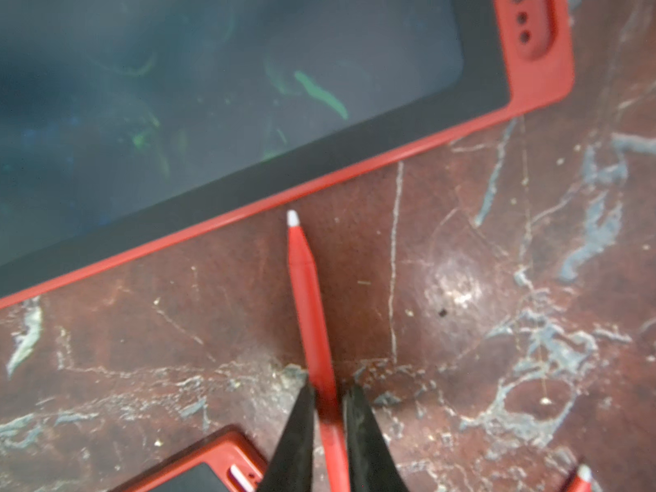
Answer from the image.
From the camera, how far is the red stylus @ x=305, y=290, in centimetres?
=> Roughly 8.5 cm from the viewpoint.
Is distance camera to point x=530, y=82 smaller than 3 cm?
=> No.
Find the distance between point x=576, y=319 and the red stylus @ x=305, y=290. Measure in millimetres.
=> Estimated: 84 mm.
